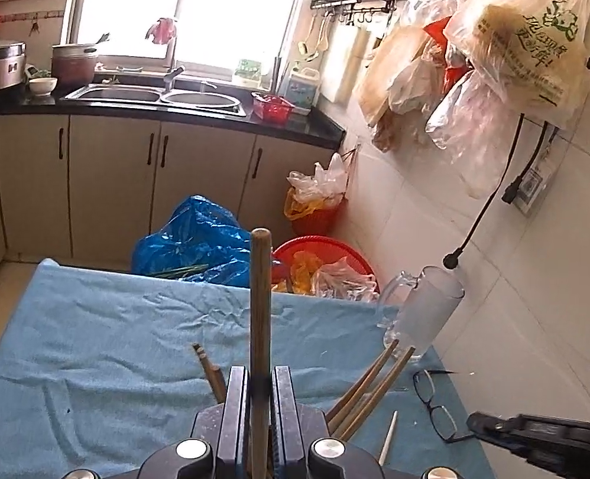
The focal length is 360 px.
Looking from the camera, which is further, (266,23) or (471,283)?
(266,23)

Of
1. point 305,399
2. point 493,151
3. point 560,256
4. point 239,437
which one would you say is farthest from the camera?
point 493,151

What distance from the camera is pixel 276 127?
53.98 inches

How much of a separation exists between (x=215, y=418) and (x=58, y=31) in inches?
78.20

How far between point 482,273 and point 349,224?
2.122 feet

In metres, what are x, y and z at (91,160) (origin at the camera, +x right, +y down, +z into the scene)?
(-0.778, -0.329, 1.240)

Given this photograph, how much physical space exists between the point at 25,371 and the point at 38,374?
0.019 metres

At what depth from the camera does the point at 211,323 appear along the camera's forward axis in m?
0.514

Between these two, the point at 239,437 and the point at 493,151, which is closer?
the point at 239,437

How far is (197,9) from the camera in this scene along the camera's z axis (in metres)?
1.540

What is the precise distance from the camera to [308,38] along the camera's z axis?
1.598 m

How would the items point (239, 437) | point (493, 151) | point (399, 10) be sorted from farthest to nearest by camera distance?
point (399, 10)
point (493, 151)
point (239, 437)

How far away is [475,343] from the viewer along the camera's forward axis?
671 mm

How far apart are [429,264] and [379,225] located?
0.277m

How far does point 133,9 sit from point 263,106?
3.043ft

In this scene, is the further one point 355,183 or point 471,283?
point 355,183

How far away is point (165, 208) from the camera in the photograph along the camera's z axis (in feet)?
4.681

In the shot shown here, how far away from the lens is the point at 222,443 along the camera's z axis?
0.076 metres

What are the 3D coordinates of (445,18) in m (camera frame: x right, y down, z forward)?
(0.353, -0.515, 0.673)

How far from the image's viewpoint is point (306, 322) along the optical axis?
580 mm

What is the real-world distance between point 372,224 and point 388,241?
0.113m

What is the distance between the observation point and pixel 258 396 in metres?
0.114

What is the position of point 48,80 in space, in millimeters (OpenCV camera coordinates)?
(-999, -715, 1166)
